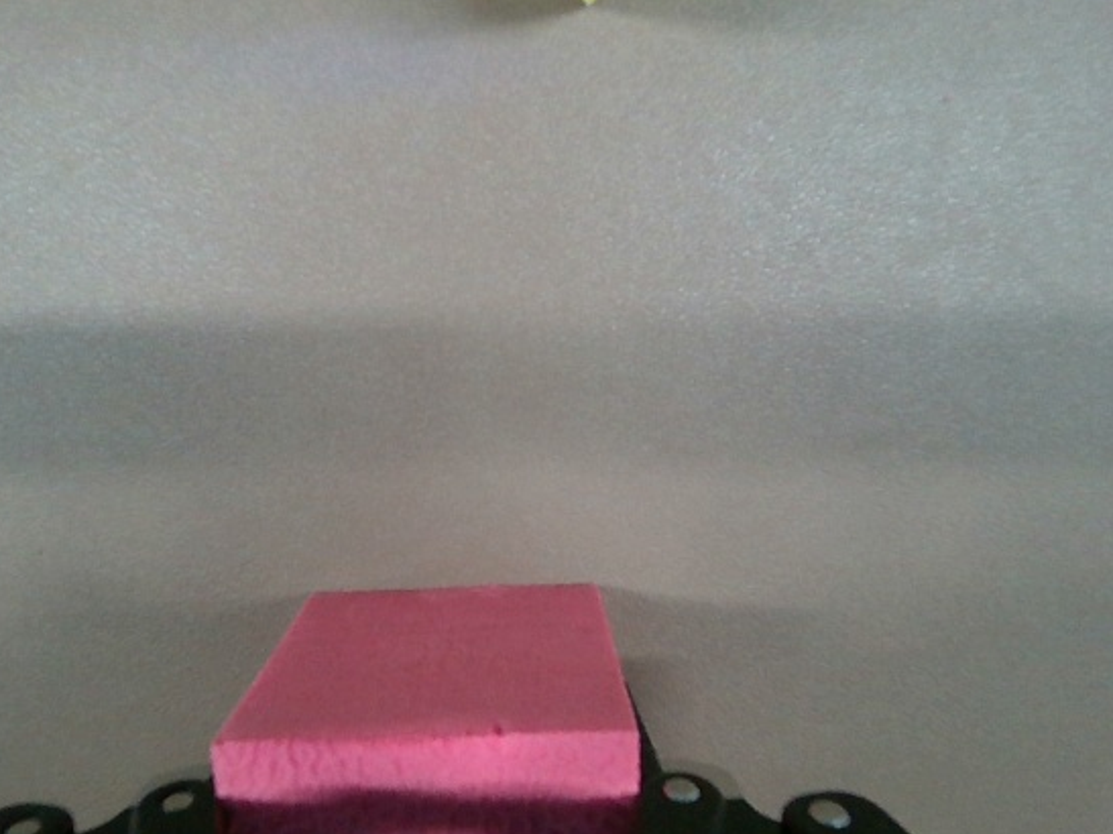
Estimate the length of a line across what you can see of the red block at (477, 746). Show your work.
Physical size ≈ 5.9 cm
Edges: (212, 746), (637, 746)
Size in pixels = 637 - 212 = 425 px
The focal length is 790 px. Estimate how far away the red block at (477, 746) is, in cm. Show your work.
Depth = focal length * physical size / size in pixels = 790 * 5.9 / 425 = 11.0 cm
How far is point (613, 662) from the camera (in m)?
0.128
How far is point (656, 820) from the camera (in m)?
0.106
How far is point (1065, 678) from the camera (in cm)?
16.6
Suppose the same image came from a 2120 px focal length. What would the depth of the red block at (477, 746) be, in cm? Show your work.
Depth = focal length * physical size / size in pixels = 2120 * 5.9 / 425 = 29.4 cm
